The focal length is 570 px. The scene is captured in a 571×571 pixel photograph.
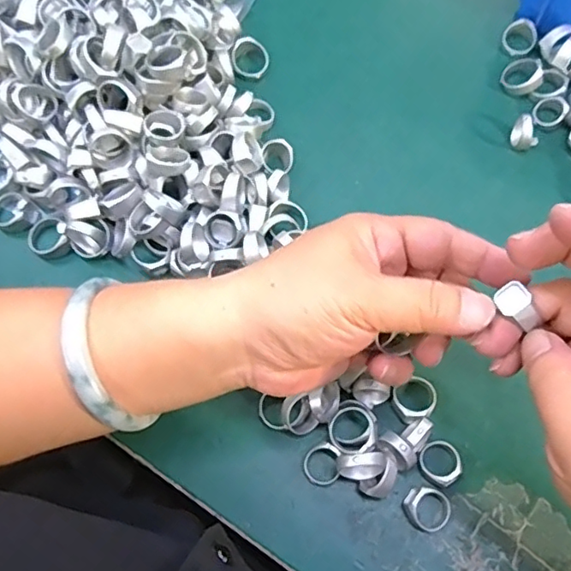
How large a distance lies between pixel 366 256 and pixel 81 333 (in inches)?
4.68

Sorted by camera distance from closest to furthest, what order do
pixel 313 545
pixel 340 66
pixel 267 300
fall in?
1. pixel 267 300
2. pixel 313 545
3. pixel 340 66

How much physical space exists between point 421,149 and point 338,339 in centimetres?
22.1

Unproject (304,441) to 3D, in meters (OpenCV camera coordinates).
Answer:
(0.010, 0.086, 0.305)

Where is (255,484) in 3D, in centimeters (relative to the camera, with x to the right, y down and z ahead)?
(-1.6, 10.8, 30.1)

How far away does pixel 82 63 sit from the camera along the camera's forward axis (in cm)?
35.4

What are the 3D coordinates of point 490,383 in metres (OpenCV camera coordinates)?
(0.118, 0.056, 0.312)

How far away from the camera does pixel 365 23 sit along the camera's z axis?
443 mm

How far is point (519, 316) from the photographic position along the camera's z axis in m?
0.22

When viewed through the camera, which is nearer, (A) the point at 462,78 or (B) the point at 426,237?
(B) the point at 426,237

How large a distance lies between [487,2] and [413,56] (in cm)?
7.6

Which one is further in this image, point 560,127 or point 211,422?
point 560,127

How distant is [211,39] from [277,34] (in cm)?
5.3

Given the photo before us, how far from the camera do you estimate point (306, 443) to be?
0.999ft

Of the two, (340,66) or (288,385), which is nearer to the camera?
(288,385)

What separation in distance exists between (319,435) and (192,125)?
20.2 centimetres

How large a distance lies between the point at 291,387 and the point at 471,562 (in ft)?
0.47

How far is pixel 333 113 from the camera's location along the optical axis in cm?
40.3

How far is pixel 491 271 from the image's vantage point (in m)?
0.24

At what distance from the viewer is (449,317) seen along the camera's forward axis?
21.5cm

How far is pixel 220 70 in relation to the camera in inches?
15.68

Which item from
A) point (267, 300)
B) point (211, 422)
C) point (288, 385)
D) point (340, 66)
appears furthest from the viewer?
point (340, 66)

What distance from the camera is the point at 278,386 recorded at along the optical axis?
239mm
